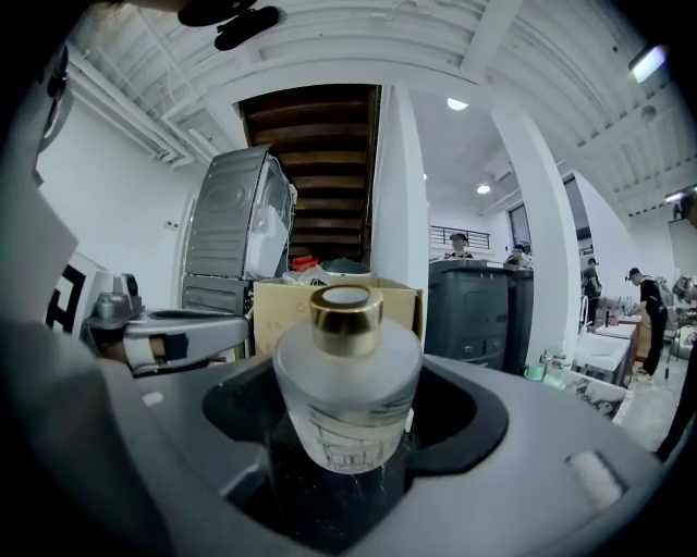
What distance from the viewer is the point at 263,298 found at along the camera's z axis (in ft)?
1.54

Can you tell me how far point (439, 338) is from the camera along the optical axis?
81.4 centimetres

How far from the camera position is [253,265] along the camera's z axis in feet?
2.59

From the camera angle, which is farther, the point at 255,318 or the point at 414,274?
the point at 414,274

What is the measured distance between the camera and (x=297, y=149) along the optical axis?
1424 mm

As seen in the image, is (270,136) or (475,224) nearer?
(270,136)

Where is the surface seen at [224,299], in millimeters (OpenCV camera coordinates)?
(-665, 131, 736)

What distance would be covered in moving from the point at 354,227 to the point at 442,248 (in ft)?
16.95

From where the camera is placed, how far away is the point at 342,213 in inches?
80.80

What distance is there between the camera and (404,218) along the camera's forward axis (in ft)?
2.48

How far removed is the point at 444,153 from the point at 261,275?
5.38 meters

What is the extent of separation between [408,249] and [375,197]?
1.67 meters

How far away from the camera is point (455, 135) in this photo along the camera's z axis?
292.9 centimetres

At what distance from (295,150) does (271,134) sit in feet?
0.98

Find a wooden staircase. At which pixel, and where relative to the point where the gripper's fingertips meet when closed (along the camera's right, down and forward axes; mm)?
[310,164], offset (-413, -1197, 1388)

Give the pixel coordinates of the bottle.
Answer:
[345,375]

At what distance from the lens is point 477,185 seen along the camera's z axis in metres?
4.56

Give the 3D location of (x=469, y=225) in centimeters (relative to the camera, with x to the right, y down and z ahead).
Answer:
(489.6, -203.8, 580.0)

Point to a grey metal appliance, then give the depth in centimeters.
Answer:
(234,233), 75.8 centimeters
